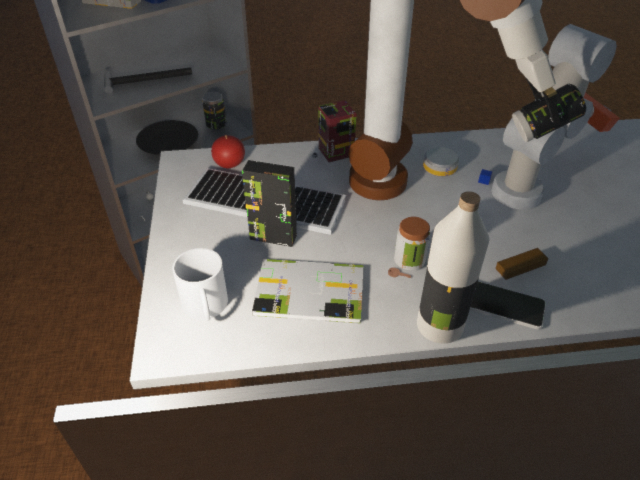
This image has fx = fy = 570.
The camera is separated from the block at (521, 263) by 116.9 cm.
The distance from the camera to pixel (514, 54) is 95.1 cm.
The nearer to the camera, of pixel (520, 182) and pixel (631, 98), is pixel (520, 182).
In camera coordinates, the box at (270, 202) has a depth of 115.7 cm.
In camera coordinates, the jar at (412, 243) has a depth of 112.4 cm.
The actual distance between the jar at (412, 243) and pixel (623, 450) is close to 49.9 cm.
Seen from the camera, pixel (304, 422) lies at a depth of 74.8 cm.
From the lens, pixel (629, 197) is about 135.4 cm away.
